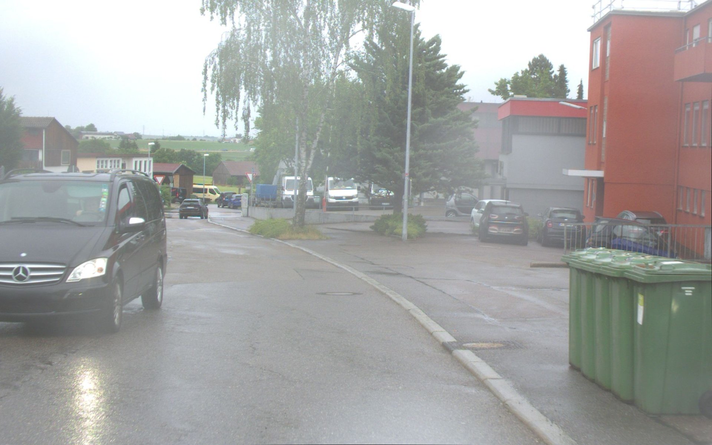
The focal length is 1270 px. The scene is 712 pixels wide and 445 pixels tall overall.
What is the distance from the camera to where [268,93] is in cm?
4700

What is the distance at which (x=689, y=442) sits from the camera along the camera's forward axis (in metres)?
8.48

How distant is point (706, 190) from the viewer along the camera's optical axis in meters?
49.3

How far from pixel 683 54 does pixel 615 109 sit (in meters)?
4.35

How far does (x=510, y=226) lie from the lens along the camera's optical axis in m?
47.3

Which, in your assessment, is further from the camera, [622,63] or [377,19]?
[622,63]

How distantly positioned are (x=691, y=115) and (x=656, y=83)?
194 cm

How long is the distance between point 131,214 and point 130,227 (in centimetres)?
18

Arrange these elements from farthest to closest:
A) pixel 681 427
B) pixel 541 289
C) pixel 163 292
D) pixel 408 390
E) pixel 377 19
pixel 377 19, pixel 541 289, pixel 163 292, pixel 408 390, pixel 681 427

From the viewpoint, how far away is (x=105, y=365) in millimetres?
11858

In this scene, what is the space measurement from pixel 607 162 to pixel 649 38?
6312 millimetres

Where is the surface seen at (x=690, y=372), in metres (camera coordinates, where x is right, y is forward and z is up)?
(2.33, 8.79, -1.06)

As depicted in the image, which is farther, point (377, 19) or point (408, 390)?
point (377, 19)

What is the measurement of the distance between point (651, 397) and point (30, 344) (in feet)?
24.8

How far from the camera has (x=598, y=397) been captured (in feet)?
32.5

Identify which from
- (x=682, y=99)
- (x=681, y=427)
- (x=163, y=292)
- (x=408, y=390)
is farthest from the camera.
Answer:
(x=682, y=99)

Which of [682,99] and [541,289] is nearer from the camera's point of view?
[541,289]

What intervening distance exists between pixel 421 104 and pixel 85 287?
3167 cm

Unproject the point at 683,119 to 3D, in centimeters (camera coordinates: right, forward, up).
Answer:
(1359, 5238, 401)

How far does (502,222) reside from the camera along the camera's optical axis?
47381 mm

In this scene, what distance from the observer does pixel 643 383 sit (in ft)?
30.8

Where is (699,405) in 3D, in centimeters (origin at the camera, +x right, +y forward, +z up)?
(240, 882, -129)

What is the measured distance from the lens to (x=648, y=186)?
52.7 meters
